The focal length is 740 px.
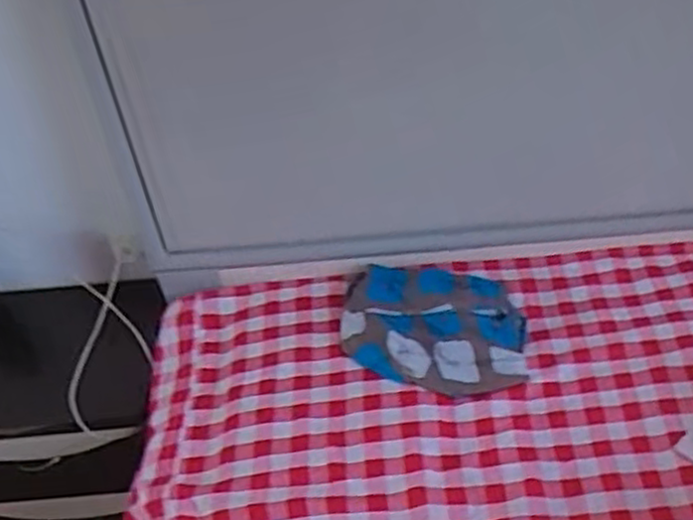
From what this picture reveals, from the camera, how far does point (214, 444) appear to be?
0.979 metres

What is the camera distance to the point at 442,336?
100.5cm

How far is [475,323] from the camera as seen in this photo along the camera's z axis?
3.346 feet

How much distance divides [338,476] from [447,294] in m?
0.322

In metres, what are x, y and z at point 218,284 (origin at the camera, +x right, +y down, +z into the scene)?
(-0.193, 0.046, 1.206)

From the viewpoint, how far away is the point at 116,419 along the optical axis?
3.633 ft

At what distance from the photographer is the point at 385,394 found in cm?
97.4

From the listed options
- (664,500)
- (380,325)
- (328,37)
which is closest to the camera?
(664,500)

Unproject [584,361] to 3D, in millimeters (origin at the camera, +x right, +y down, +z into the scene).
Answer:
(325, 138, 971)

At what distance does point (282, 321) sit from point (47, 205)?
45.8cm

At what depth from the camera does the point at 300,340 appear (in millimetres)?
1090

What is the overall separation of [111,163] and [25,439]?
450 millimetres

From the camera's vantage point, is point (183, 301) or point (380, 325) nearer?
point (380, 325)

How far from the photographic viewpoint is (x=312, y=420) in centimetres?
96.6

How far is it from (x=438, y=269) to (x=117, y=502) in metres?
0.656

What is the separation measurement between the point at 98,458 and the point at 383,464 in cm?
50.4

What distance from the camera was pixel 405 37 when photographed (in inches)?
45.91

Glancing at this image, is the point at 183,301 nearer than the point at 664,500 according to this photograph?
No

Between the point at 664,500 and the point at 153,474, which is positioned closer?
the point at 664,500

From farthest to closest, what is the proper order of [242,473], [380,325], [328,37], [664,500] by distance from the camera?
[328,37]
[380,325]
[242,473]
[664,500]

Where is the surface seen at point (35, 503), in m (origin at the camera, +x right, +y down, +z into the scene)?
(-0.505, 0.405, 1.241)

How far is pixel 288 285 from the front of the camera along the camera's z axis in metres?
1.172

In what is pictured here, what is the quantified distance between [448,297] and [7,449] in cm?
69.0
